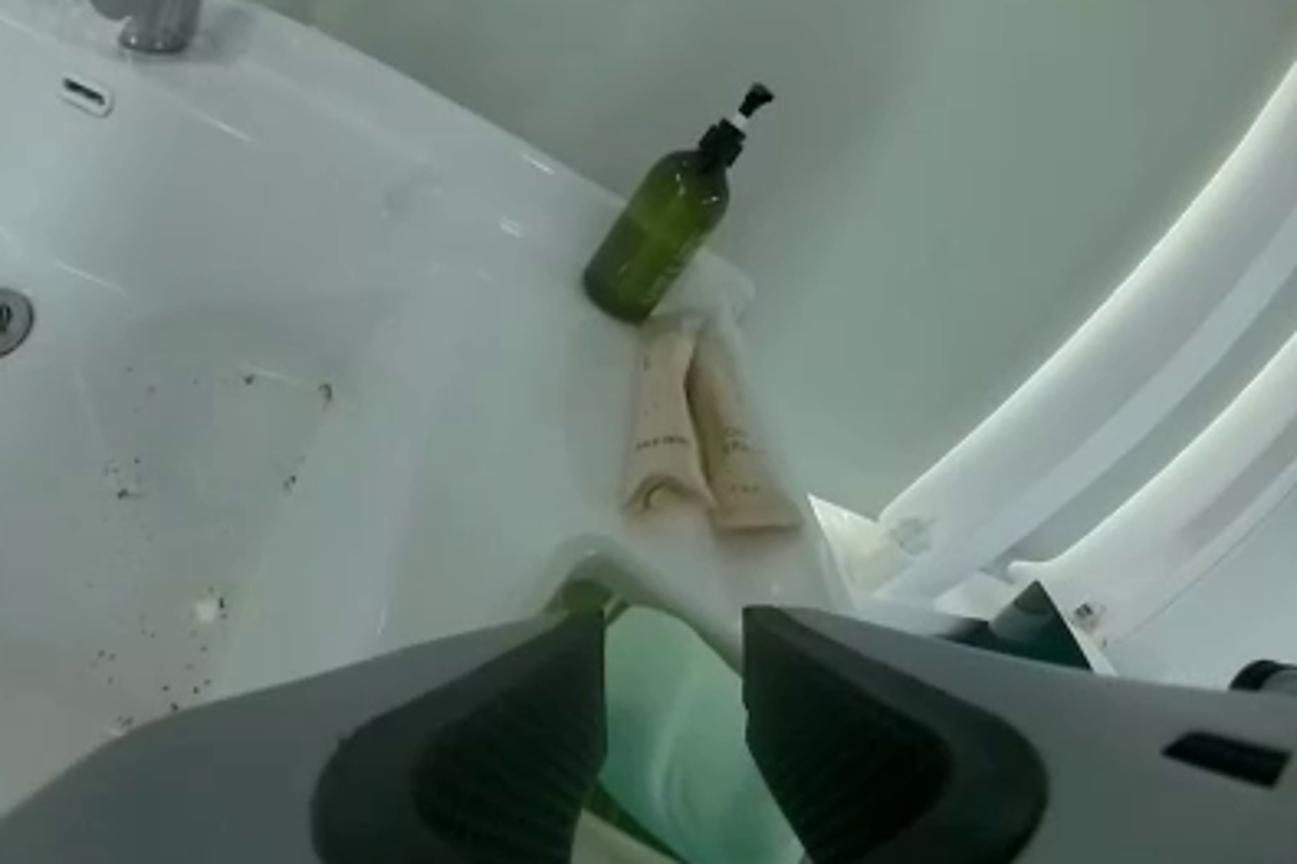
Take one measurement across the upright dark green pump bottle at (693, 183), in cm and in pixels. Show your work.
Physical size ≈ 18.1 cm
Edge pixels: (604, 306), (764, 86)
Size in pixels = √((764 − 604)² + (306 − 86)²) = 272 px
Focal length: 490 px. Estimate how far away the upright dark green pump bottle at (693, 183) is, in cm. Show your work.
Distance = focal length × physical size ÷ size in pixels = 490 × 18.1 ÷ 272 = 32.6 cm
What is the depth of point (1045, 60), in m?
0.513
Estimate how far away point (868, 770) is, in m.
0.060
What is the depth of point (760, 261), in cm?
65.5
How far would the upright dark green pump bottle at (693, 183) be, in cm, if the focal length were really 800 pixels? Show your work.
Distance = focal length × physical size ÷ size in pixels = 800 × 18.1 ÷ 272 = 53.2 cm
